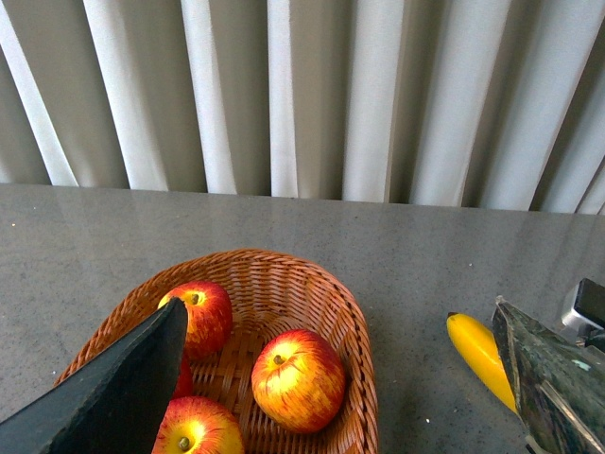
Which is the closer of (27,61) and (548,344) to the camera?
(548,344)

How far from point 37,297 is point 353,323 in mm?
393

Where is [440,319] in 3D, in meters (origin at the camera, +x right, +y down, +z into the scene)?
(0.162, 0.100, 0.438)

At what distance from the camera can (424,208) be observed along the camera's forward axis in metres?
0.670

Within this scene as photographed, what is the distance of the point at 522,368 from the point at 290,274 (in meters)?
0.324

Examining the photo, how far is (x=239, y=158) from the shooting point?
0.655 meters

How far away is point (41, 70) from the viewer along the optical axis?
576mm

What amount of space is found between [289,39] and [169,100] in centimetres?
23.3

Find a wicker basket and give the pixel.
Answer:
(352,312)

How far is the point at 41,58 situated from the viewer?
1.866 ft

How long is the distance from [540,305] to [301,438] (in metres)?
0.342

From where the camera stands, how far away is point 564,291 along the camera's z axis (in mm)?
480

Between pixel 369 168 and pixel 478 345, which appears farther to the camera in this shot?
pixel 369 168

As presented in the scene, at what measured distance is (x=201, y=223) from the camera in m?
0.612

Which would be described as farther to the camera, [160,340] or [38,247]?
[38,247]

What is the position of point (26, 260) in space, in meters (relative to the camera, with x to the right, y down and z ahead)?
(-0.386, 0.039, 0.526)

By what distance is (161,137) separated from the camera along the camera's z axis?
643mm

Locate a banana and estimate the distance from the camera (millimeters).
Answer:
(479,352), 360 millimeters

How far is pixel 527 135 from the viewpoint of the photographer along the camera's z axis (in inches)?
22.84
